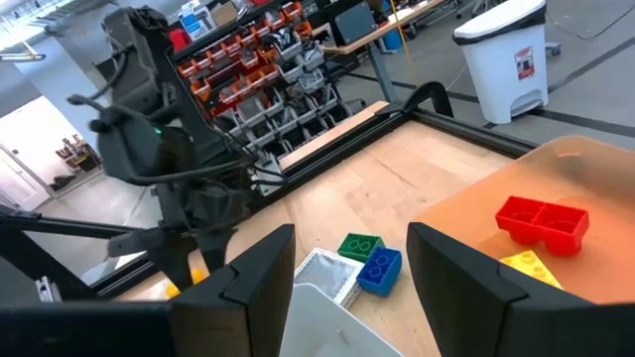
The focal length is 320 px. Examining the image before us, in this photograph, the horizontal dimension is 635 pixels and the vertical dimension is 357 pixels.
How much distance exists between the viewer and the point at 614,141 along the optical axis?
1.44 meters

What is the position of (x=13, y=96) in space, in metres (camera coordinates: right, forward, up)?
(-3.929, 4.078, 1.077)

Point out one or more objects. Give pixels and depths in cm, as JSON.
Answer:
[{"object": "blue brick", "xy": [380, 269], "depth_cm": 34.1}]

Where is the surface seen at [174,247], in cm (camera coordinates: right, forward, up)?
(-16.5, 36.2, -7.6)

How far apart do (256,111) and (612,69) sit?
2180mm

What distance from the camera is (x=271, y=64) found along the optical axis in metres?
2.10

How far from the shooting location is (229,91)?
2.14m

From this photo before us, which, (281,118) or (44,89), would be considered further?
(44,89)

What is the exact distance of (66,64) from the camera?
4195 millimetres

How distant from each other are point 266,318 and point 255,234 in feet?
1.67

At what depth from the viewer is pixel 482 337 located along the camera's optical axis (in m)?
0.06

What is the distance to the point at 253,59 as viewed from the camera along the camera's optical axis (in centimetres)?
206.1

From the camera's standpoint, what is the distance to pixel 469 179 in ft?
1.39

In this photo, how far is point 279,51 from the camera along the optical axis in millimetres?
2035

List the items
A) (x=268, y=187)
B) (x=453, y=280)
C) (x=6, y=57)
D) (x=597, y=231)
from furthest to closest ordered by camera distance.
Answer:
(x=6, y=57) > (x=268, y=187) > (x=597, y=231) > (x=453, y=280)

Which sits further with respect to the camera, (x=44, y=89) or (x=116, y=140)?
(x=44, y=89)

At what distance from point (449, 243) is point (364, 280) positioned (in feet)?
0.91

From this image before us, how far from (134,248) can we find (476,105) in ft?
7.91
